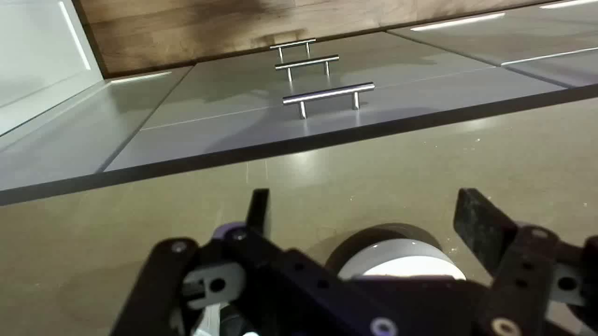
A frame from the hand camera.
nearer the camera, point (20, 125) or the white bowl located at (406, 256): the white bowl located at (406, 256)
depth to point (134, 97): 74 cm
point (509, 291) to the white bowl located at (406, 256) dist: 31 cm
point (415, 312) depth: 8 cm
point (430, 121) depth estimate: 40 cm
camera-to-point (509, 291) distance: 8 cm
